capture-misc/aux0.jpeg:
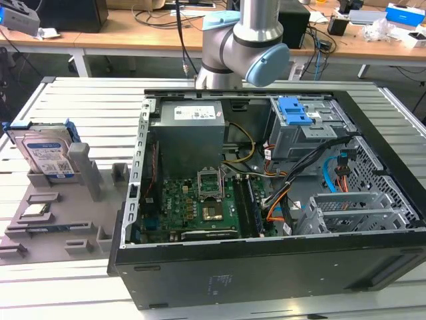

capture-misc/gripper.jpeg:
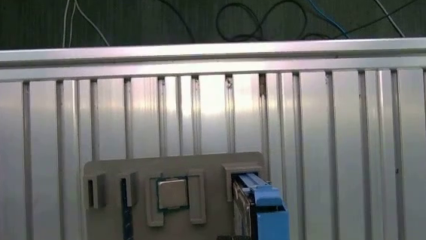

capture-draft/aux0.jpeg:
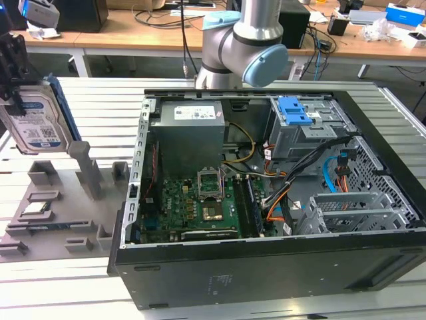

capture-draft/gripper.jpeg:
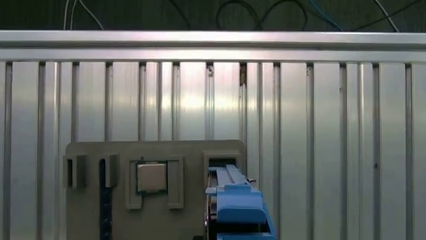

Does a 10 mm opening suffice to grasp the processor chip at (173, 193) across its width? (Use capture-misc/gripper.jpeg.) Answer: No.
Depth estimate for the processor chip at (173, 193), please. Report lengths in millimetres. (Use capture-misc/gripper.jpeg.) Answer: ~331 mm.
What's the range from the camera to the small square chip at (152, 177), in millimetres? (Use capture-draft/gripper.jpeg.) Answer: ~334 mm.
